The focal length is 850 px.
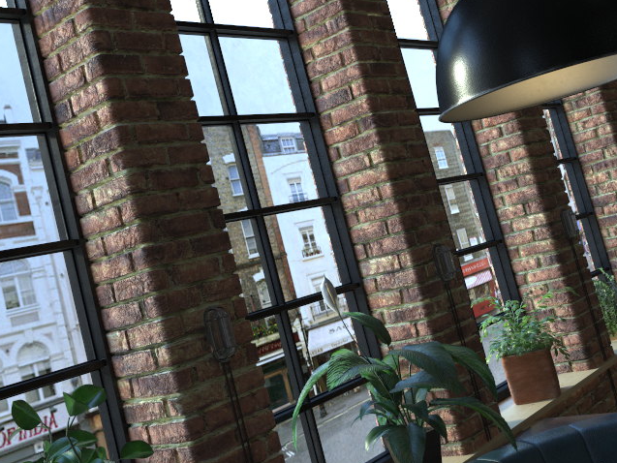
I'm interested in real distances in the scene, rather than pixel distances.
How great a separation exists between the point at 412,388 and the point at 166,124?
1245 millimetres

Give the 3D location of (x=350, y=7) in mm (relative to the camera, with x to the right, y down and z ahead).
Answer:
(157, -855, 3219)

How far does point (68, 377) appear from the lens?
2260 mm

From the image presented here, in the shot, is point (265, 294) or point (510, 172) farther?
point (510, 172)

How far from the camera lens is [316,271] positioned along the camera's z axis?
3180mm

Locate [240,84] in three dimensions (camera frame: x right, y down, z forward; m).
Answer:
(-0.25, -0.54, 3.09)

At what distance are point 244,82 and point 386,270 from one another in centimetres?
88

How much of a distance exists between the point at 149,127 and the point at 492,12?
3.28 feet

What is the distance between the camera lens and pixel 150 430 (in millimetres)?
2294

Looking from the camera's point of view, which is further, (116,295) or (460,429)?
(460,429)

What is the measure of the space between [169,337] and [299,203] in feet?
3.43

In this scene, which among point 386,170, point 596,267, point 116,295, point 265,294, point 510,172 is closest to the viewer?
point 116,295

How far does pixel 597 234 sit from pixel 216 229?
3.40 metres

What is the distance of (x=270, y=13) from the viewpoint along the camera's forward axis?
3.32m

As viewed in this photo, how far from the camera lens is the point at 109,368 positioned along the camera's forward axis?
2352mm

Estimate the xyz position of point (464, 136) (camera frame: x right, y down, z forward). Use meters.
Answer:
(0.78, -0.48, 4.28)

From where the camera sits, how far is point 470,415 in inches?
126

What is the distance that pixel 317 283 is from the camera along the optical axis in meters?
3.17

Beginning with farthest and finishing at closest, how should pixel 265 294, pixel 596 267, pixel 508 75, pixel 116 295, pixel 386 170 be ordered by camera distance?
pixel 596 267 > pixel 386 170 > pixel 265 294 > pixel 116 295 > pixel 508 75

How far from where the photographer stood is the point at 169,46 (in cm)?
244

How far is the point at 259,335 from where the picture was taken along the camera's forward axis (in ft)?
9.45

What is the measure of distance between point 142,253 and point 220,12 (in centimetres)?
123
